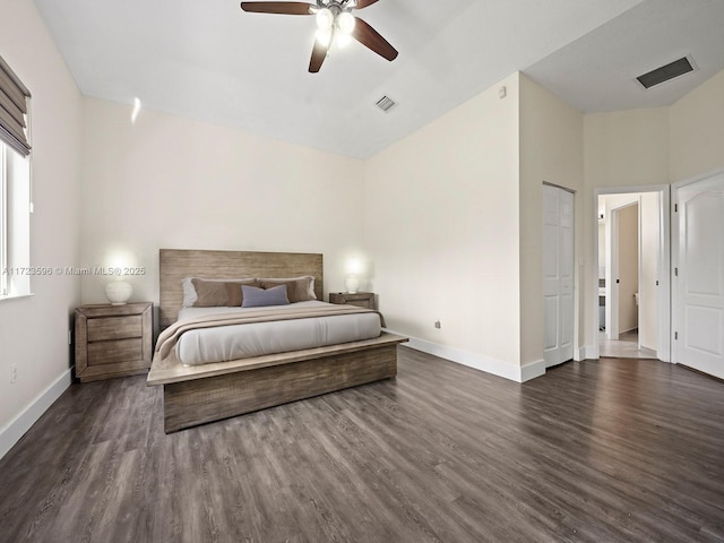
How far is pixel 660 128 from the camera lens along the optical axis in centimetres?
367

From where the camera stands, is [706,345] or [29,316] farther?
[706,345]

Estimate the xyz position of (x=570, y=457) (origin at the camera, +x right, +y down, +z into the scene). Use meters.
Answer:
(1.23, 1.10, 1.79)

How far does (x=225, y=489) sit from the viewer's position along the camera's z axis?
1532 mm

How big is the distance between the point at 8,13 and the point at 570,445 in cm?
452

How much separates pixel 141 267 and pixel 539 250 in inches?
183

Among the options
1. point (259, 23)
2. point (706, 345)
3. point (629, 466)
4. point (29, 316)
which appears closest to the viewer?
point (629, 466)

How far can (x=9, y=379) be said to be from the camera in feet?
6.23

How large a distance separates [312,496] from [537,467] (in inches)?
49.0

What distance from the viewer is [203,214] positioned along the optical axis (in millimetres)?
4102

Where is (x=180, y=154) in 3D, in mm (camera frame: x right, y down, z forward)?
(-2368, -1527, 3957)

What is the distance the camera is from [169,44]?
2793mm

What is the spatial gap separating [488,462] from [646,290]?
14.1ft

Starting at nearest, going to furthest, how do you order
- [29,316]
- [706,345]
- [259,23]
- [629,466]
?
[629,466]
[29,316]
[259,23]
[706,345]

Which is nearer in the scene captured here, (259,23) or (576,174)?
(259,23)

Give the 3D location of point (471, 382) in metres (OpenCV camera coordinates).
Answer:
(1.08, 1.10, 3.01)

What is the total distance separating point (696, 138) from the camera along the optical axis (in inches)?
131

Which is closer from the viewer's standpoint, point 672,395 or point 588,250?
point 672,395

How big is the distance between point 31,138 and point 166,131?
1824mm

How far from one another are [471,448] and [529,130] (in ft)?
9.98

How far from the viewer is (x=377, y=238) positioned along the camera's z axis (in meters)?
5.18

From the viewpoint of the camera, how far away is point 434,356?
3902 millimetres

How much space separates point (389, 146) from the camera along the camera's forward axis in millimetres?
4887
